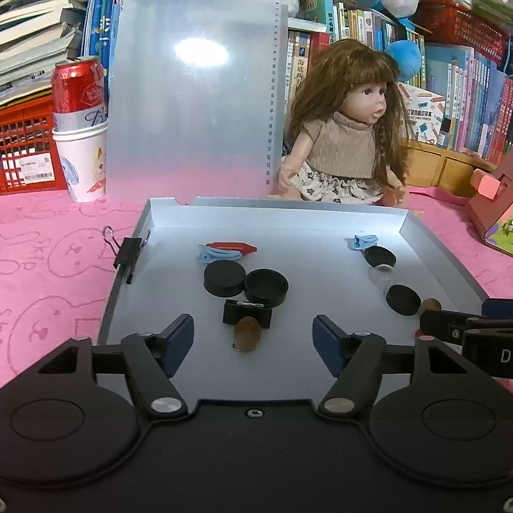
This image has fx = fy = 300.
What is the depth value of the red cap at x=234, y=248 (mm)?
about 263 mm
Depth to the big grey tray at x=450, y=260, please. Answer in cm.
about 25.4 cm
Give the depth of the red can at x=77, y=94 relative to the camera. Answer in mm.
about 249 mm
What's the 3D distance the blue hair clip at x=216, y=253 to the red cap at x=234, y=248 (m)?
about 0.022 m
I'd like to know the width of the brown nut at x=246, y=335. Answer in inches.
about 0.7 in
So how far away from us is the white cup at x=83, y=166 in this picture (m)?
about 0.306 m
